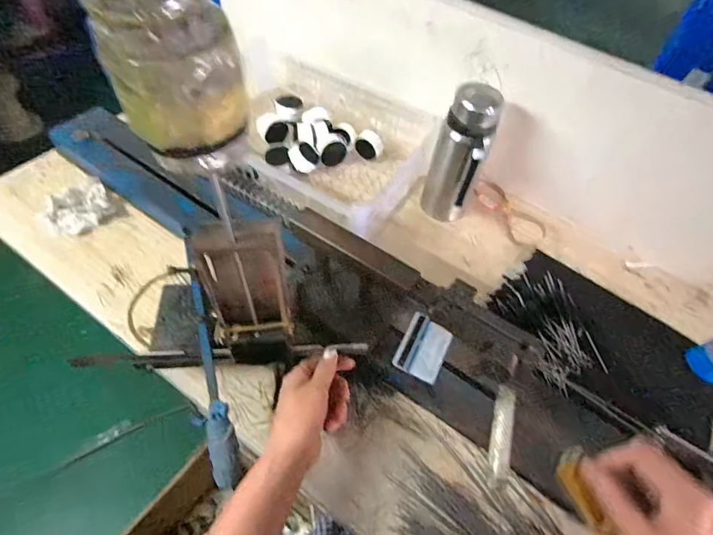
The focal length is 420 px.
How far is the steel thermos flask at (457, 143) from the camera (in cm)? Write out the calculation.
Opposite edges: (484, 83), (432, 218)
Real size ≈ 22.6 cm
Size in the image = √((484 - 432)² + (218 - 83)²) = 145 px
Depth = focal length · real size / size in the image = 420 · 22.6 / 145 = 65.5 cm
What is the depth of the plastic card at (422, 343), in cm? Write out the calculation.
Opposite edges: (437, 323), (411, 376)
Real size ≈ 7.4 cm
Size in the image = √((437 - 411)² + (376 - 323)²) = 59 px
Depth = focal length · real size / size in the image = 420 · 7.4 / 59 = 52.7 cm
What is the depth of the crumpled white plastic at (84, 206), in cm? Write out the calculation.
Opposite edges: (45, 224), (112, 193)
Real size ≈ 11.4 cm
Size in the image = √((112 - 45)² + (224 - 193)²) = 74 px
Depth = focal length · real size / size in the image = 420 · 11.4 / 74 = 64.7 cm
